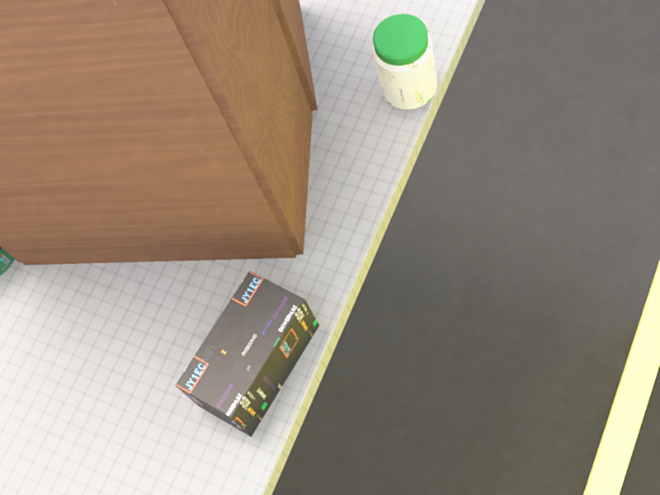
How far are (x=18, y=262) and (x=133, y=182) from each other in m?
0.263

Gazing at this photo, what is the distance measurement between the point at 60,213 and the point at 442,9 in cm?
47.8

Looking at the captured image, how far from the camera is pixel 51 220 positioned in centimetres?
93.8

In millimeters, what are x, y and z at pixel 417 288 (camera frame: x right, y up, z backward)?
(177, -82, -1958)

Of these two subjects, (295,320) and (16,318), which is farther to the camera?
(16,318)

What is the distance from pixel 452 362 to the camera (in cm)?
188.2

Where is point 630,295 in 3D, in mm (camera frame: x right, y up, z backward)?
(581, -93, -1874)

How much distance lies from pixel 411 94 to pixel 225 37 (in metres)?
0.320

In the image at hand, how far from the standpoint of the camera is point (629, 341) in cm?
183.8

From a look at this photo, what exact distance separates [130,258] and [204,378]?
0.652 feet

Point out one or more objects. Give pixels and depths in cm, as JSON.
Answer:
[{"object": "box", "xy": [249, 353], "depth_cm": 87.9}]

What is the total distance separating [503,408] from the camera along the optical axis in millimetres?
1828

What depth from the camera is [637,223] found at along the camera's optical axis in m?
1.932

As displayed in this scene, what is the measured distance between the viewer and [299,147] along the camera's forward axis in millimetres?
986

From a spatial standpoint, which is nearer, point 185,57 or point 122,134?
point 185,57

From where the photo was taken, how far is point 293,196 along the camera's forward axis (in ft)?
3.126

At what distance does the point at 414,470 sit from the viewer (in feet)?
5.937

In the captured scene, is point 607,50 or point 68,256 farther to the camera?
point 607,50
